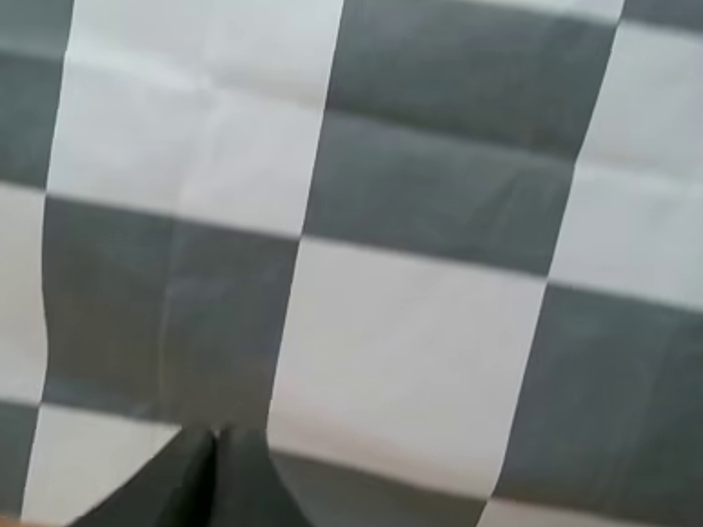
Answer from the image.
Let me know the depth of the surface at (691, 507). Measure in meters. Estimated at 0.485 meters.
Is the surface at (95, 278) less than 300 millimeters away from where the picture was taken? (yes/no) No.
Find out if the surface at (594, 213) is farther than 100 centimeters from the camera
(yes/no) No.
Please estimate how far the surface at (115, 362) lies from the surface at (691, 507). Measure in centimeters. It comes to 39.6 centimeters.
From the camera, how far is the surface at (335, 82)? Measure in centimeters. Somewhere near 41.4 centimeters.
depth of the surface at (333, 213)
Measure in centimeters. The surface at (333, 213) sits about 43.0 centimeters away.
